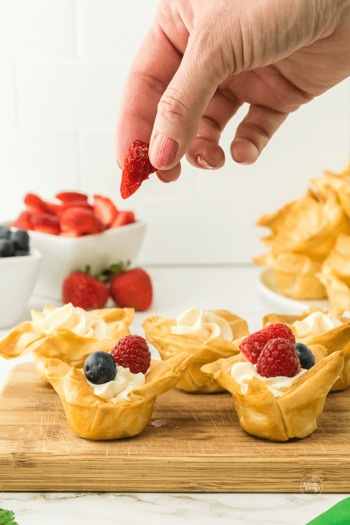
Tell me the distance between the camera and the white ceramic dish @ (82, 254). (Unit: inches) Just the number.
22.7
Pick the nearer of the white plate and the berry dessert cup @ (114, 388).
berry dessert cup
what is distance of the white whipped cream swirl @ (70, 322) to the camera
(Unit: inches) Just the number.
17.5
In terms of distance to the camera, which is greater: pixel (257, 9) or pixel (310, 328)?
pixel (310, 328)
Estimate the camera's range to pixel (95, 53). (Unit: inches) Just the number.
26.9
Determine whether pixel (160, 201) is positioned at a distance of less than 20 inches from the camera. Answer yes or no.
No.
